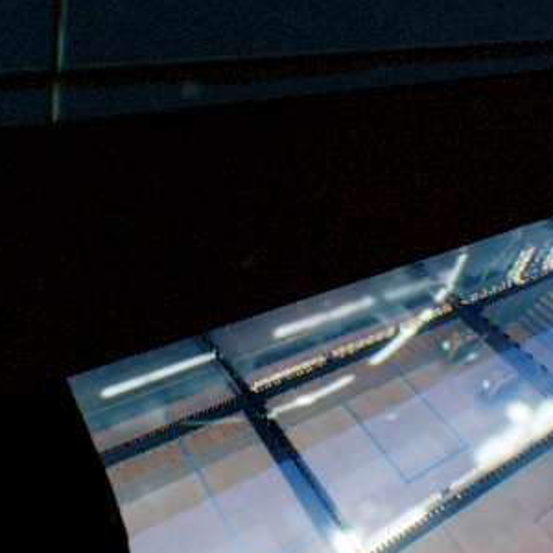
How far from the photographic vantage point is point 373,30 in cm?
193

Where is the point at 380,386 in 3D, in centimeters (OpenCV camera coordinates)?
(378, 390, 2354)

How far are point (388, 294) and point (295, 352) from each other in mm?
6673

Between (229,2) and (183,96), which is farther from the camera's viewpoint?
(183,96)

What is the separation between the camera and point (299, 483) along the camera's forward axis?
11955 millimetres

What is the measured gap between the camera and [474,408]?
23.9m

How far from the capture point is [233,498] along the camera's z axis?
1885cm

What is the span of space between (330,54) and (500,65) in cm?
105

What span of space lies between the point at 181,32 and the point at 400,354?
24.4 meters

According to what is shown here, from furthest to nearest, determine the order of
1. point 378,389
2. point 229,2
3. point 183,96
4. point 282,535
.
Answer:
point 378,389 > point 282,535 > point 183,96 > point 229,2

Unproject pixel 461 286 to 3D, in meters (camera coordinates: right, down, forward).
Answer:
(9.27, 0.24, 31.48)

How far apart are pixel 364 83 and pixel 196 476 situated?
60.3ft

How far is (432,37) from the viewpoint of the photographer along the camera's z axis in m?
2.13

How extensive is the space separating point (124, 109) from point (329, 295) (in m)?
27.0

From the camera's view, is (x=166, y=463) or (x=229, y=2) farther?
(x=166, y=463)

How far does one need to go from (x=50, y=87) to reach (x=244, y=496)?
18887 millimetres

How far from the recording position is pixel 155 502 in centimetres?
1812

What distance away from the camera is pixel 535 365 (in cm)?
1552

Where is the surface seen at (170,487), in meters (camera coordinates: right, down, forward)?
(-3.27, 6.13, 18.55)

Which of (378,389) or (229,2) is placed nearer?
(229,2)

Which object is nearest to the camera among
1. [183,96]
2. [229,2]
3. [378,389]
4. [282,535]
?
[229,2]

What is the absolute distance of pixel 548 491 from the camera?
2205cm

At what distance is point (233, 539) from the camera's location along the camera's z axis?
1801 cm
